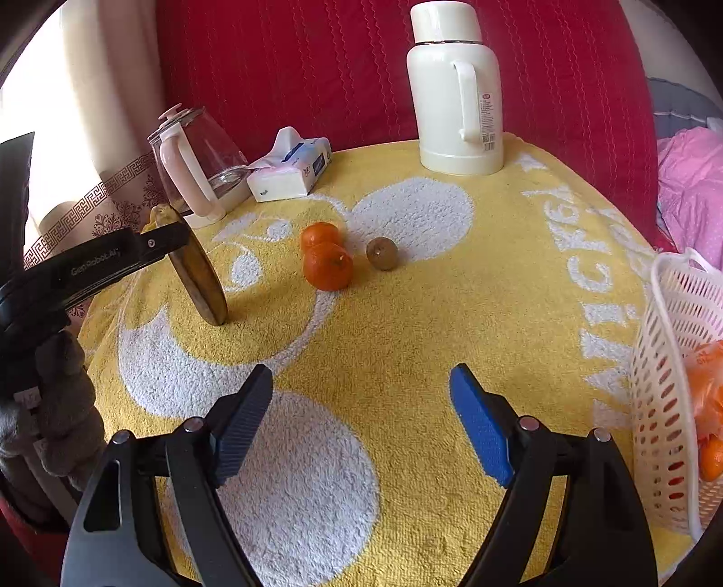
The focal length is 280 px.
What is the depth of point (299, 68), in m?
0.58
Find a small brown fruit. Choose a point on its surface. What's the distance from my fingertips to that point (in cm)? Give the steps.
Where the fingertips would meet: at (360, 372), depth ≈ 12.9 cm
Small brown fruit: at (382, 253), depth ≈ 21.8 cm
Ahead = object depth - fingertip depth = 21.8 - 12.9 = 8.9 cm
Right of the fingertips ≈ 1.9 cm
Down from the fingertips ≈ -7.0 cm
Total distance = sqrt(ahead^2 + right^2 + down^2) = sqrt(8.9^2 + 1.9^2 + (-7.0)^2) = 11.5 cm
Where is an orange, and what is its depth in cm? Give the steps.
Location: (327, 263)
Edges: (302, 266), (352, 266)
Apparent span = 352 - 302 = 50 px
True span ≈ 3.9 cm
Depth = focal length * true span / apparent span = 280 * 3.9 / 50 = 21.8 cm
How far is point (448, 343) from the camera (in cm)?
17.1
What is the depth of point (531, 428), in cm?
6.8
